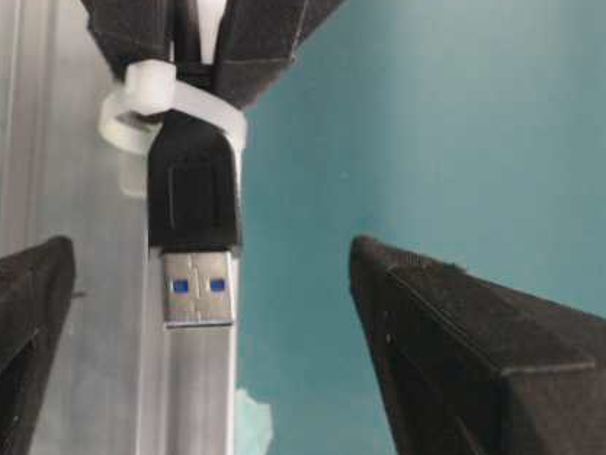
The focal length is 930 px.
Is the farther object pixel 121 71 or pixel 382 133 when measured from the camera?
pixel 382 133

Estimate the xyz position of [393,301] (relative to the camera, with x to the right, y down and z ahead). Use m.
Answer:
(0.012, 0.010, 0.127)

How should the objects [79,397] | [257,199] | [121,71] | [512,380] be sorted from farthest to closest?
[257,199], [79,397], [121,71], [512,380]

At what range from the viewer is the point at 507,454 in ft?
0.279

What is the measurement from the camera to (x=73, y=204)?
185 mm

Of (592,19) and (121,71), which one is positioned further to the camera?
(592,19)

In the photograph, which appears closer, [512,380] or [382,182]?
[512,380]

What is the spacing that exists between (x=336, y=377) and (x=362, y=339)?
11mm

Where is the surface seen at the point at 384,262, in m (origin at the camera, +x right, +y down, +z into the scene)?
(0.012, 0.005, 0.134)

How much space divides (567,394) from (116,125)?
0.108 m

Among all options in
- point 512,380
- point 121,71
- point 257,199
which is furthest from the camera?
point 257,199

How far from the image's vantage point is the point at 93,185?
0.610 ft

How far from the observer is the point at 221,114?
5.94 inches

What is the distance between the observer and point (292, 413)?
0.207m

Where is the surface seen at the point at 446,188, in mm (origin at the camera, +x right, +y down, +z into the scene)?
(34, -9, 222)

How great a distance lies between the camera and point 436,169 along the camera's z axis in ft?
0.729

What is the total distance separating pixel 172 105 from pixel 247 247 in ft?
0.247

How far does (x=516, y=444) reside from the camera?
82 millimetres

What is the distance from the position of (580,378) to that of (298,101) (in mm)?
147

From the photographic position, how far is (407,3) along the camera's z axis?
0.229m

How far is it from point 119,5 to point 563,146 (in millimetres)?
130

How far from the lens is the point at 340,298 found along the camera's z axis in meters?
0.213
